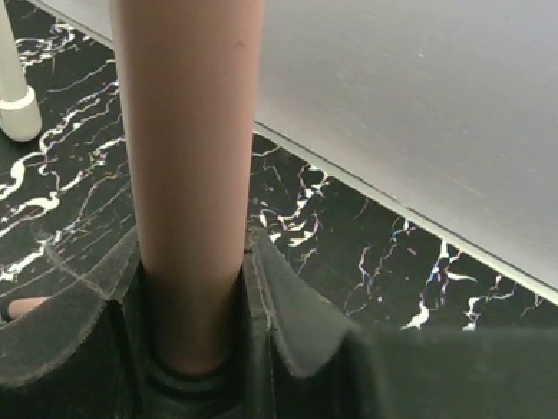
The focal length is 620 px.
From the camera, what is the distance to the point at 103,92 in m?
0.587

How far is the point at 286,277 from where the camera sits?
0.357ft

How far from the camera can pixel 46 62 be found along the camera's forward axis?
1.994 ft

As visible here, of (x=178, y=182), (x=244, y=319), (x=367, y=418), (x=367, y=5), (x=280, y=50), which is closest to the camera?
(x=367, y=418)

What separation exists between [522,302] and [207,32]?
1.516ft

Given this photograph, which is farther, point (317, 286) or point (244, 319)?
point (317, 286)

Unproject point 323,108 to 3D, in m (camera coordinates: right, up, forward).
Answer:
(0.038, 0.088, 0.542)

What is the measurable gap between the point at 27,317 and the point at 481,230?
18.46 inches

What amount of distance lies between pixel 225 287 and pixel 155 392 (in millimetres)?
28

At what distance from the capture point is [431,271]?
0.493 metres

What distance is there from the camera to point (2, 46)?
0.457 meters

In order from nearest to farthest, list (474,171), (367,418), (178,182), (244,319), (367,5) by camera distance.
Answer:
1. (367,418)
2. (178,182)
3. (244,319)
4. (367,5)
5. (474,171)

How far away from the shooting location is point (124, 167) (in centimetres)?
52.9

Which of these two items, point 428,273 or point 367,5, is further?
point 428,273

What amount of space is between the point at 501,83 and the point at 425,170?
10.3 cm

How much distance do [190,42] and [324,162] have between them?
48.7 cm

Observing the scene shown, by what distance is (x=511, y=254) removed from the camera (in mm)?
507

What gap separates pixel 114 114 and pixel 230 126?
513 millimetres

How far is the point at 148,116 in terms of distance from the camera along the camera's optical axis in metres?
0.080

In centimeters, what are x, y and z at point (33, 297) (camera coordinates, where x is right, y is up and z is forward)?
(-17.5, -6.3, 43.5)

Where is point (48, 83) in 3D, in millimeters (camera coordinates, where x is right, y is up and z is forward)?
(-227, 123, 587)

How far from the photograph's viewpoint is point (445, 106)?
0.472 metres

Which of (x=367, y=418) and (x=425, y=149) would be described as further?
(x=425, y=149)
